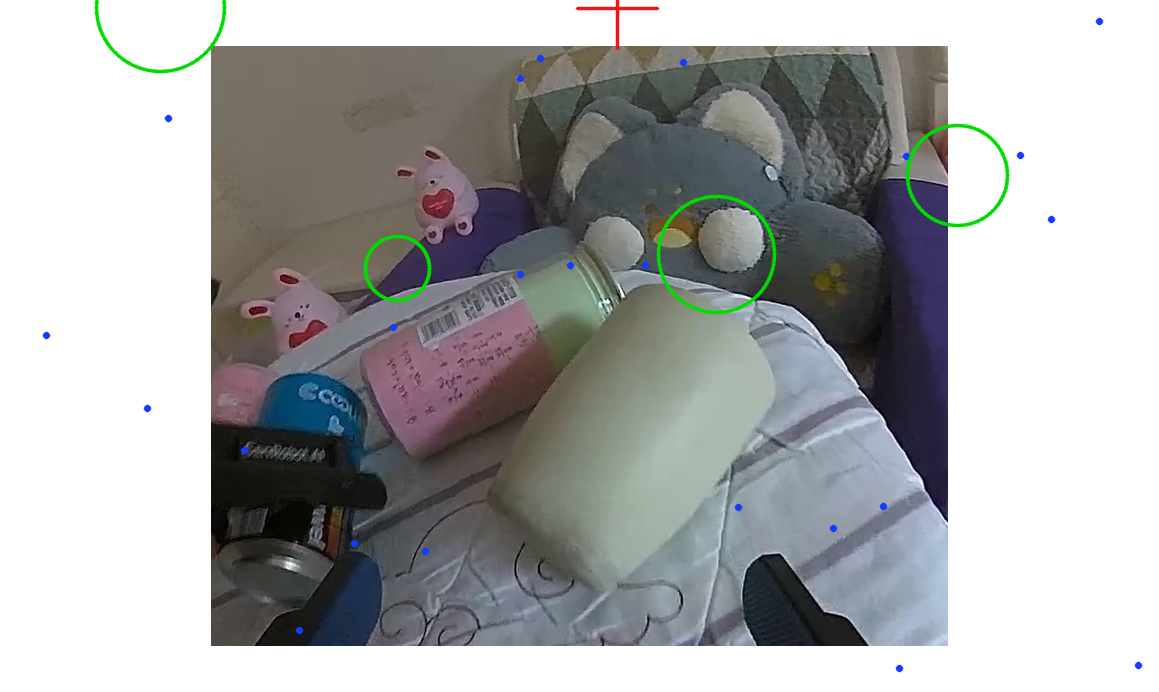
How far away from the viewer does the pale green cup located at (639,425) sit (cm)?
17.8 cm

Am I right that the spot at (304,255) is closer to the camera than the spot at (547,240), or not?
No

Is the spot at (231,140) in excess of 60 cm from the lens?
Yes

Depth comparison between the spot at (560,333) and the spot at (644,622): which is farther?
The spot at (560,333)

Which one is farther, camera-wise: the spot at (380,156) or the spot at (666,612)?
The spot at (380,156)

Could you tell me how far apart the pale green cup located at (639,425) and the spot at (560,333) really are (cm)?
9.0 cm

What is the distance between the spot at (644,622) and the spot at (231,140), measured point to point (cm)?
201.6 cm

